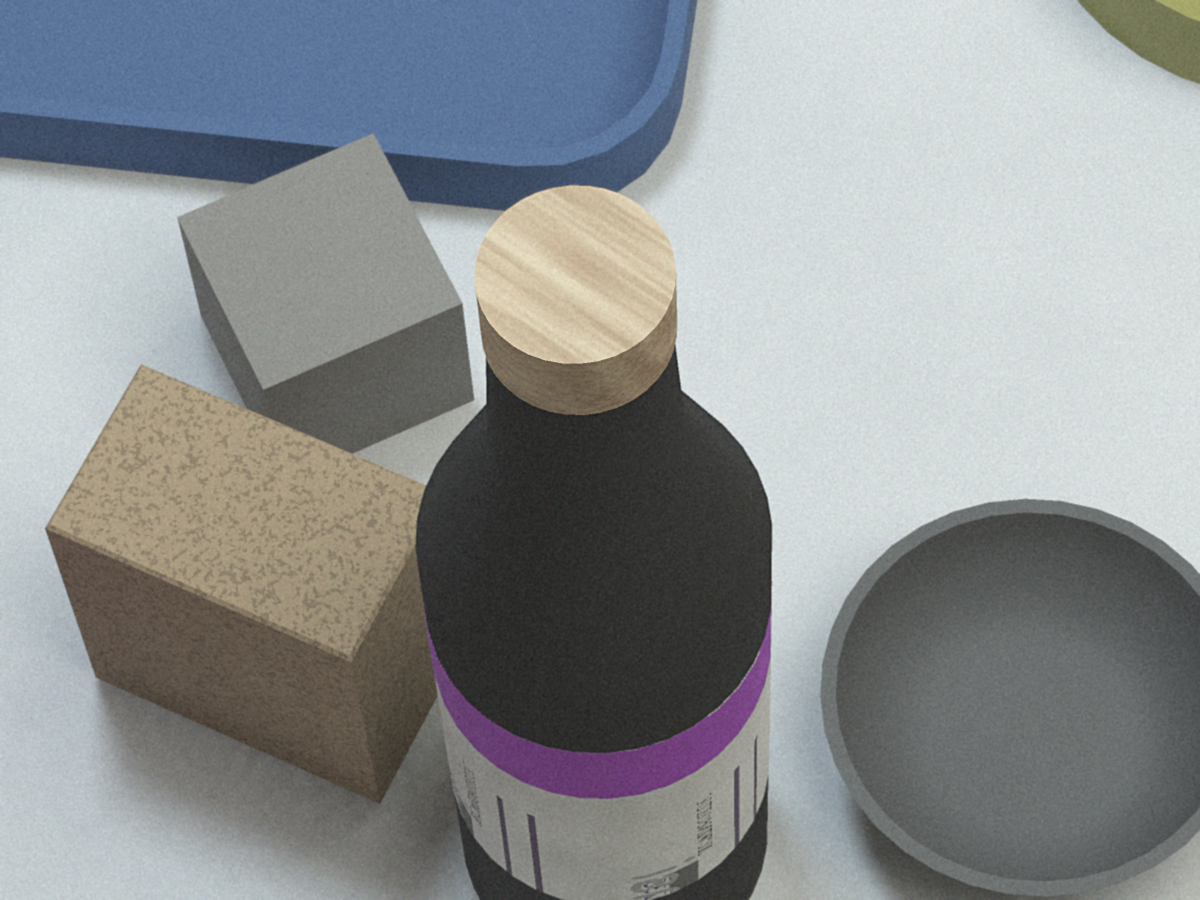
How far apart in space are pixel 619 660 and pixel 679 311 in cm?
20.4

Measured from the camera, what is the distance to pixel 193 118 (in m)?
0.91

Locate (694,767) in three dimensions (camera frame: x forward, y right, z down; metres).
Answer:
(0.757, 0.016, 0.055)

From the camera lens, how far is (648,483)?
2.247 ft

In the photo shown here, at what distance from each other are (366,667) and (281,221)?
0.11 m

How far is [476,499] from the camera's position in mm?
702

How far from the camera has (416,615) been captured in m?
0.83

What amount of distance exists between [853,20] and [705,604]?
254 mm

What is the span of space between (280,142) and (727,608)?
0.734 ft

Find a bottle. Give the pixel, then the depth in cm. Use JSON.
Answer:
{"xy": [597, 581], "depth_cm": 69.8}

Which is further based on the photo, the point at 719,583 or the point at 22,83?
the point at 22,83

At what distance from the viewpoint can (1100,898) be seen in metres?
0.85

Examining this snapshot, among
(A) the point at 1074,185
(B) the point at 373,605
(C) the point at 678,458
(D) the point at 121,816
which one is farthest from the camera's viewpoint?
(A) the point at 1074,185

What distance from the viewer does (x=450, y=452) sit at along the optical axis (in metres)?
0.72

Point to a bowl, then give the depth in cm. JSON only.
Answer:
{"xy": [1022, 697], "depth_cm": 86.1}

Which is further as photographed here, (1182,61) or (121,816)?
(1182,61)

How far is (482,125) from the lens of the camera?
922mm

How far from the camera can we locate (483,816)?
793 mm

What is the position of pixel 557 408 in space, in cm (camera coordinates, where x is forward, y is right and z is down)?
(65.5, -0.6, -0.6)
